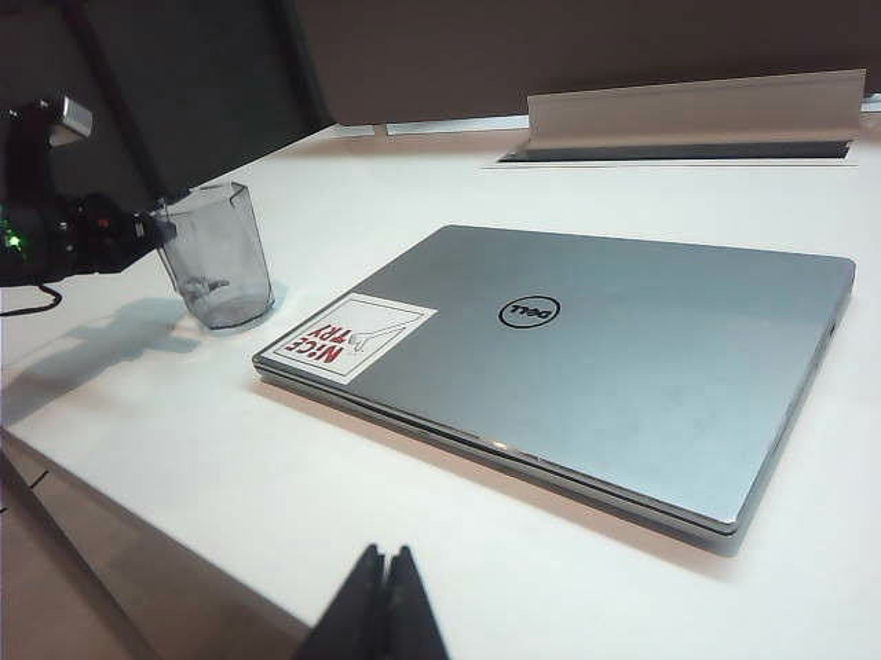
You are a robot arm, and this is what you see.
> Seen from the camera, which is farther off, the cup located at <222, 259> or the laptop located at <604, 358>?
the cup
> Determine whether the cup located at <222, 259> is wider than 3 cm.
yes
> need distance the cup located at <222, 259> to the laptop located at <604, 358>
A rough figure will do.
31 cm
